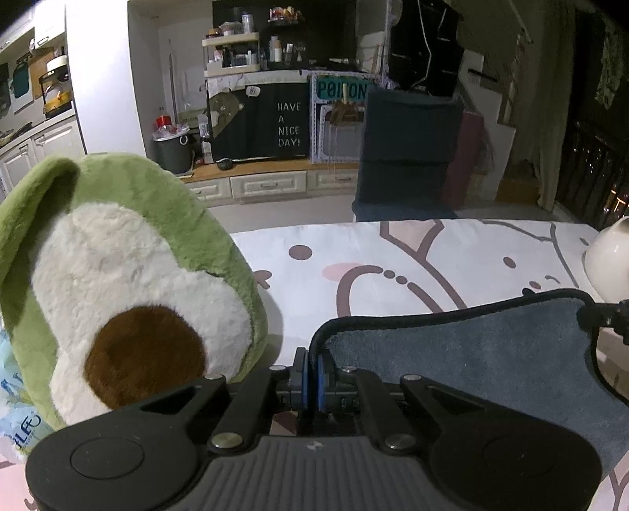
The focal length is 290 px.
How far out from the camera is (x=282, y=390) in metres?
0.099

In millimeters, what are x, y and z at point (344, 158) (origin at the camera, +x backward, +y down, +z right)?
(-1720, -809, 195)

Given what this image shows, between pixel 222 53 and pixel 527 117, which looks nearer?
pixel 222 53

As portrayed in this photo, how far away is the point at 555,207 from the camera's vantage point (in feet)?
6.678

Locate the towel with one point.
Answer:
[471, 353]

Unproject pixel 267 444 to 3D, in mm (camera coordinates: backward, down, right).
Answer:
(-59, 35, -10)

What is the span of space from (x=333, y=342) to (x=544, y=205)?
2985 mm

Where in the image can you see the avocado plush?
(118, 295)

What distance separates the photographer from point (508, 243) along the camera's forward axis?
33.9cm

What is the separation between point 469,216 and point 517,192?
2.626ft

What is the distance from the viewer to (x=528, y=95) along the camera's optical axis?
5.550 feet

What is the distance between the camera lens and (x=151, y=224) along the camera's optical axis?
0.135 meters

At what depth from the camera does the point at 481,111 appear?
4.984 ft

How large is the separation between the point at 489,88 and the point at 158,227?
7.274 feet

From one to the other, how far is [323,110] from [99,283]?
1715 millimetres

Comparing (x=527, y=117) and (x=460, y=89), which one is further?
(x=527, y=117)

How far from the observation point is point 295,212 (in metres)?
1.779

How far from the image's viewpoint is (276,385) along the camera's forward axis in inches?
3.94

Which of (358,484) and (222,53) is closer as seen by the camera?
(358,484)
